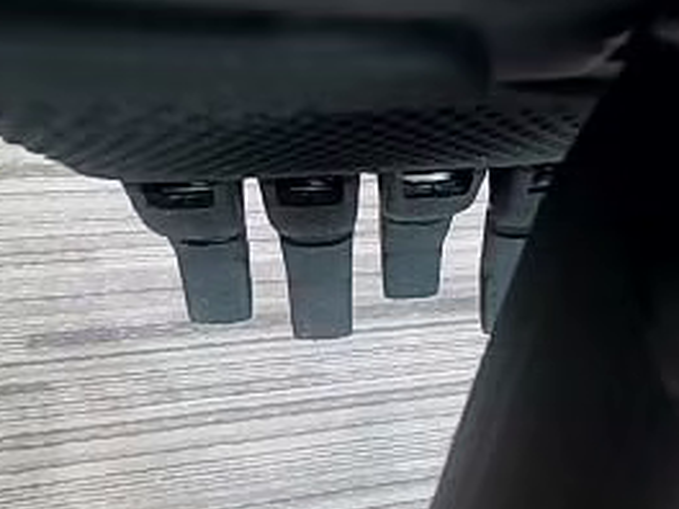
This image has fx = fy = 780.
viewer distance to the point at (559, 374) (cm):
6.5
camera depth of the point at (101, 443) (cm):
55.7
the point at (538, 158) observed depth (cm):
8.9
